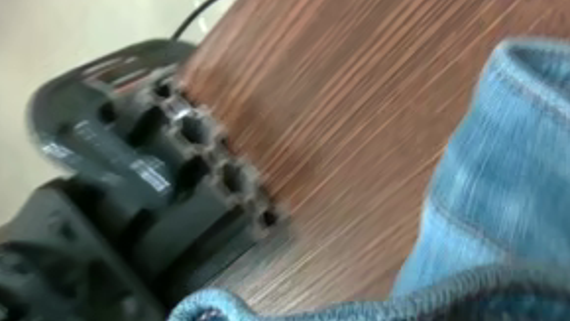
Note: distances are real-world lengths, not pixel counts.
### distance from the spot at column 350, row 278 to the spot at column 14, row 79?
138.8 centimetres

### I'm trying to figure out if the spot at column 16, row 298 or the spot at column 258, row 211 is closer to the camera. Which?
The spot at column 258, row 211

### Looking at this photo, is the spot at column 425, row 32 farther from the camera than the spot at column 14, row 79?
No

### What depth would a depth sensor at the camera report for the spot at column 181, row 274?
21.8 centimetres

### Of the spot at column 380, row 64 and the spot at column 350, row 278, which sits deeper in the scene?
The spot at column 350, row 278

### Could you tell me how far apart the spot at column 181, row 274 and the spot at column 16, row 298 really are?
8.6 centimetres

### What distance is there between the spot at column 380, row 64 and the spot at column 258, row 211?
6.1 centimetres

